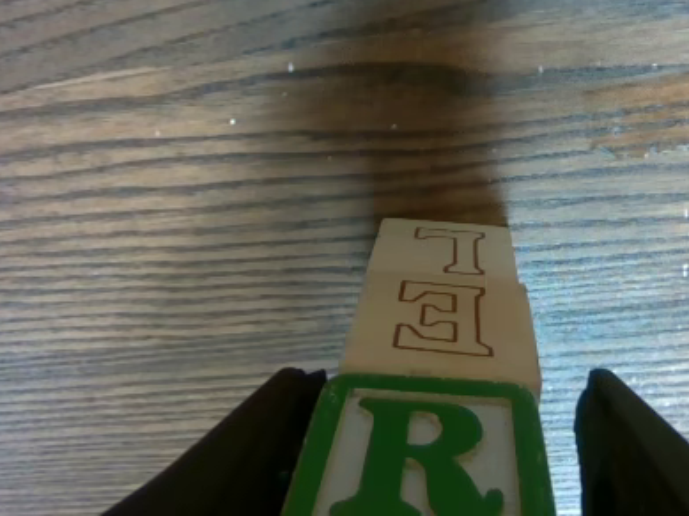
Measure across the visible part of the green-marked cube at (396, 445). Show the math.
Physical size ≈ 2.9 cm
Edge pixels: (305, 445), (542, 445)
Size in the image = 542 − 305 = 237 px
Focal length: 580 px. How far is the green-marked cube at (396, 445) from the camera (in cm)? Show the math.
Depth = focal length × physical size / size in the image = 580 × 2.9 / 237 = 7.1 cm
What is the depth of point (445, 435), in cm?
7.1
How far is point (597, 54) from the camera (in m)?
0.123
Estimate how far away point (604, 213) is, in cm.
13.6
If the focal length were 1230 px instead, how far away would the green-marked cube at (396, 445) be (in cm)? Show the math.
Depth = focal length × physical size / size in the image = 1230 × 2.9 / 237 = 15.1 cm
